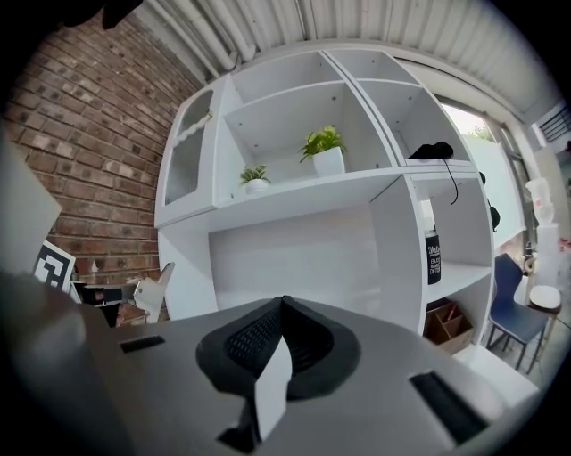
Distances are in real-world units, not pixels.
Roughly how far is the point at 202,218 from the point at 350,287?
594 millimetres

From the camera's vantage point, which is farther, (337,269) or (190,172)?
(337,269)

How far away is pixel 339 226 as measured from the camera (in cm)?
53.8

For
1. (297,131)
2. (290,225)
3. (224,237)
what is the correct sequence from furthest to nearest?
(224,237) → (290,225) → (297,131)

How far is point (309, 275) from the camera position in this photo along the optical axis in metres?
0.550

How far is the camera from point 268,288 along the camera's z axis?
0.587m

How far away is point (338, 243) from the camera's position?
1.748 feet

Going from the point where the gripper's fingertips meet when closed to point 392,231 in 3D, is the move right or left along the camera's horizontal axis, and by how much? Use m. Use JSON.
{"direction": "right", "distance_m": 0.270}

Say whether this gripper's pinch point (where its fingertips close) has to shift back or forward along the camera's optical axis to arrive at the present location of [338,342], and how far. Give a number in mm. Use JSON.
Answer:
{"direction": "back", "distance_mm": 58}

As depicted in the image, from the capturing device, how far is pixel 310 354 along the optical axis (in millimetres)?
69

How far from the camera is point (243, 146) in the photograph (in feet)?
1.470

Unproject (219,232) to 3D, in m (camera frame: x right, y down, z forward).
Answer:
(-0.352, 0.018, 0.680)

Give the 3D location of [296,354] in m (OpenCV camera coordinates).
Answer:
(0.008, 0.097, 0.082)

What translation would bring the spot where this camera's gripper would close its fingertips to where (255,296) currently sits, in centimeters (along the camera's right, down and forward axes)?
(-13.7, 26.6, 49.3)

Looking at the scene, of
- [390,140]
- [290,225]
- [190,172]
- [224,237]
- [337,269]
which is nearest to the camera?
[390,140]

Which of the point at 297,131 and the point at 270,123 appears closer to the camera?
the point at 270,123

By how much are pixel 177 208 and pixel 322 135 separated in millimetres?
421

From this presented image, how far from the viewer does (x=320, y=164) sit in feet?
0.858

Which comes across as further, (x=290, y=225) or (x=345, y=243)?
(x=290, y=225)

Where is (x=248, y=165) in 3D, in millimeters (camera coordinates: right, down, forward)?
(-141, -244, 472)

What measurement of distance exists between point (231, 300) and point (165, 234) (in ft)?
1.493

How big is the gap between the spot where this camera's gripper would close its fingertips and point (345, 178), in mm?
227

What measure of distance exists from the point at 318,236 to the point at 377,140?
0.403 metres

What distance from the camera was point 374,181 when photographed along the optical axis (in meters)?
0.240

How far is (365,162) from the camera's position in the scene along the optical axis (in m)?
0.317

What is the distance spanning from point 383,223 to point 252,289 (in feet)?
1.970

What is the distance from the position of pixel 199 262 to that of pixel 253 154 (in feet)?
1.713
